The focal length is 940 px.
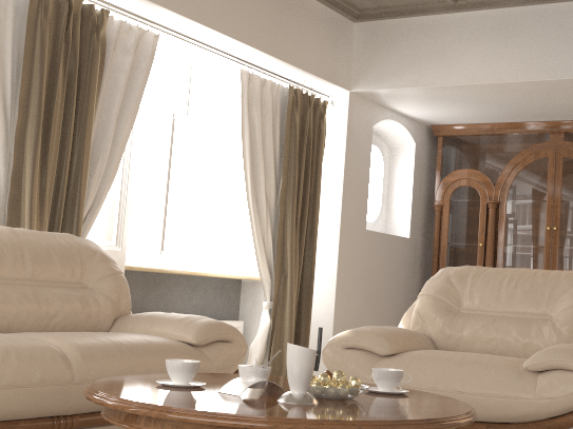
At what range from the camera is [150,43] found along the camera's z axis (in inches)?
224

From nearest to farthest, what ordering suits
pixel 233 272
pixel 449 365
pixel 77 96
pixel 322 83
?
pixel 449 365 → pixel 77 96 → pixel 322 83 → pixel 233 272

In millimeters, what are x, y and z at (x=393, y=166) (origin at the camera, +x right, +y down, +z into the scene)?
(966, -440, 8425)

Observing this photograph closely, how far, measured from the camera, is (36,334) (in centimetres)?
356

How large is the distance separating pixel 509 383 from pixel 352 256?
12.1 feet

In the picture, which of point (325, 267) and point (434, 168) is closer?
point (325, 267)

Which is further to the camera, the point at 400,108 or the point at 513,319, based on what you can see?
the point at 400,108

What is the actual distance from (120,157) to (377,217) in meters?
3.24

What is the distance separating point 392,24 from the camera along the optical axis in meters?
7.19

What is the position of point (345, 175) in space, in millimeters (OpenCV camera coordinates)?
(464, -305, 7299)

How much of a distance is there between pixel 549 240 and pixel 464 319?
3569 mm

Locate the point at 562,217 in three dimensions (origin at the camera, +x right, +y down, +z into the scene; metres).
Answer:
(2.32, 0.03, 7.72)

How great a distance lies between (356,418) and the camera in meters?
2.34

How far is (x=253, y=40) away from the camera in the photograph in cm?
627

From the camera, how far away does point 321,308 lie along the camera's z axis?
726 centimetres

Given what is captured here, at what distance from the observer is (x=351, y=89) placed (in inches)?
288

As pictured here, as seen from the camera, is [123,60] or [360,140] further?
[360,140]

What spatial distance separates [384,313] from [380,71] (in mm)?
2066

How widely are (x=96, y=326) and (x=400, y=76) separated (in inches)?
146

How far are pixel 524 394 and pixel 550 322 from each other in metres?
0.66

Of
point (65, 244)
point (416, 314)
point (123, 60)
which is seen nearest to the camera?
point (65, 244)

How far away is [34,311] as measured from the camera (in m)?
3.88

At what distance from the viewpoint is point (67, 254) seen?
13.8 ft
